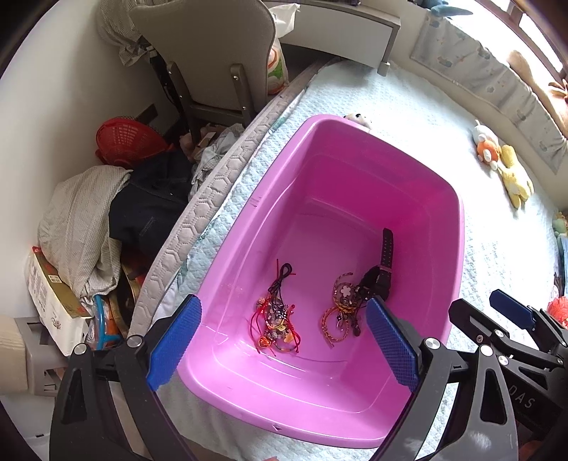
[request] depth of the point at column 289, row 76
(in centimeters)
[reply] 63.1 centimeters
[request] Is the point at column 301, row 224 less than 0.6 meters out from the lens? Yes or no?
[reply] yes
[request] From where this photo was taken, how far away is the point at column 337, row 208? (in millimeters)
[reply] 405 millimeters
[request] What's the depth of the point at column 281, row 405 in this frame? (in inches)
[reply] 6.8 inches
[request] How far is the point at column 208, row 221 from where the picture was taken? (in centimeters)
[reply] 40.9 centimeters
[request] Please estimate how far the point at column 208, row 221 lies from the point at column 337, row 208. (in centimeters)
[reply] 25.0 centimeters
